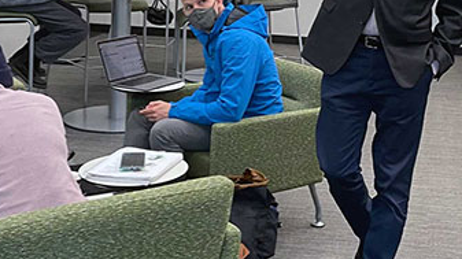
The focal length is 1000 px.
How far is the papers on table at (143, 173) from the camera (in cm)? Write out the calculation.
Opposite edges: (80, 168), (188, 168)
Physical span: about 35.7 cm
Span in the image = 188 - 80 = 108 px
Distance from the camera = focal length * physical span / span in the image = 1000 * 35.7 / 108 = 330.6 cm
